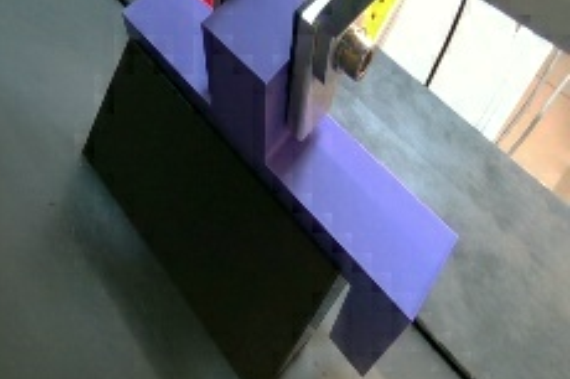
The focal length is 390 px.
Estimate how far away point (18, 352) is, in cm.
9.9
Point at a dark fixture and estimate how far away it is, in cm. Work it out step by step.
Pixel: (184, 258)
Edges: (156, 253), (251, 173)
Apparent span = sqrt((251 - 156)^2 + (253 - 173)^2) = 124 px
True span ≈ 5.0 cm
Depth = focal length * true span / apparent span = 390 * 5.0 / 124 = 15.7 cm
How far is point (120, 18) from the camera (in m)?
0.437
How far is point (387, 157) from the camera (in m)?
0.402
